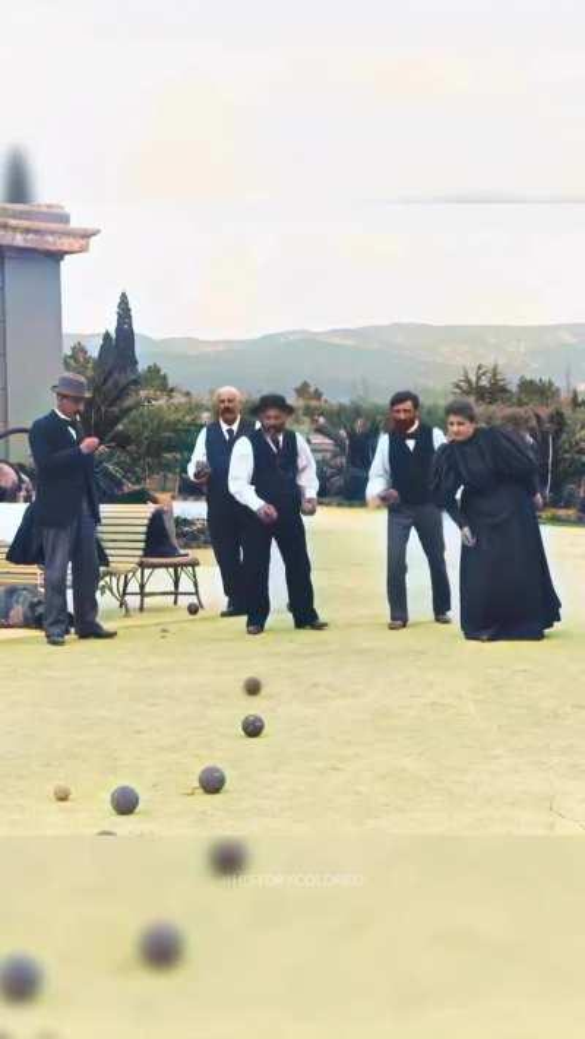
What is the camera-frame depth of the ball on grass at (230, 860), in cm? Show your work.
Opposite edges: (208, 857), (248, 857)
Actual span across the view ~ 12.0 cm
Span in pixels = 248 - 208 = 40 px
Focal length ~ 2000 px
Distance from the camera = focal length * actual span / span in pixels = 2000 * 12.0 / 40 = 600.0 cm
